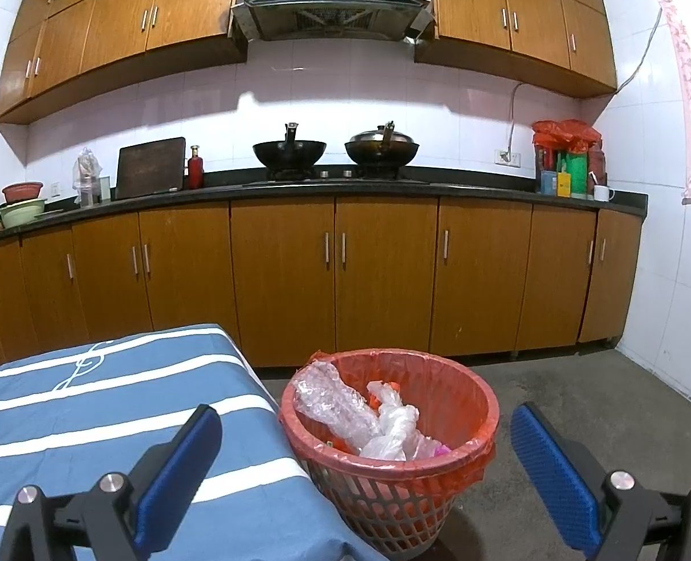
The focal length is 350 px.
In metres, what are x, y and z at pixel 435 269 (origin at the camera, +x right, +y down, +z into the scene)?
(0.337, -0.046, 1.300)

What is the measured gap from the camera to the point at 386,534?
35.9cm

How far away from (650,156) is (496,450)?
5.268 feet

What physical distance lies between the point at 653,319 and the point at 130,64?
2.842 metres

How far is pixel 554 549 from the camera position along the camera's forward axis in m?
0.533

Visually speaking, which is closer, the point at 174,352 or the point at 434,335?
the point at 174,352

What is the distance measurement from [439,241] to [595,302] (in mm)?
877

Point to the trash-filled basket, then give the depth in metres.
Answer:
(390,487), 0.307 metres

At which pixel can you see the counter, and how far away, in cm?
(278, 190), 118.1 cm

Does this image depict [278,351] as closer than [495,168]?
Yes

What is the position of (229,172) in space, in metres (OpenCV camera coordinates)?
(-0.596, -0.555, 1.675)

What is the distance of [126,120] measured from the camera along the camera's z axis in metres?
1.560

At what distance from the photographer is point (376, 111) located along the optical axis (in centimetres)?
166.0

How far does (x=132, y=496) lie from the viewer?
0.060 meters

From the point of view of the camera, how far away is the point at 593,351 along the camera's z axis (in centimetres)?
149.1

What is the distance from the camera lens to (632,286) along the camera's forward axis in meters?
1.371

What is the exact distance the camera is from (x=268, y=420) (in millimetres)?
383

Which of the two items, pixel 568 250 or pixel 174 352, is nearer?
pixel 174 352

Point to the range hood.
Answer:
[336, 1]

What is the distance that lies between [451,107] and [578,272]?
1071 millimetres
